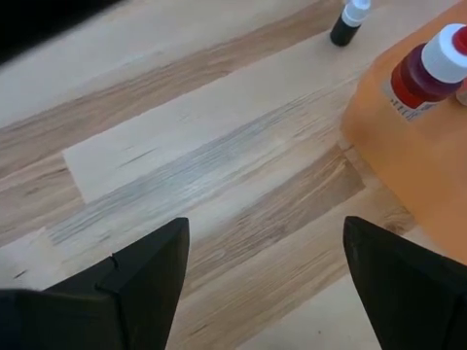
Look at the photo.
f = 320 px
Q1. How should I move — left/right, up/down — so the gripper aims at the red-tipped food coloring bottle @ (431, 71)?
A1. Relative to where the gripper currently aims, the red-tipped food coloring bottle @ (431, 71) lies 9.4 cm to the right and 5.2 cm up.

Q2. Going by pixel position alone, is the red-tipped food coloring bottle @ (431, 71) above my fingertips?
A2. Yes.

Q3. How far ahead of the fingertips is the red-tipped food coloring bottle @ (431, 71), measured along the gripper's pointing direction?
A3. The forward distance from the fingertips along the tool axis to the red-tipped food coloring bottle @ (431, 71) is 8.4 cm.

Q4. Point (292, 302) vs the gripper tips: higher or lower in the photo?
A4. In the photo, point (292, 302) appears lower than the gripper tips.

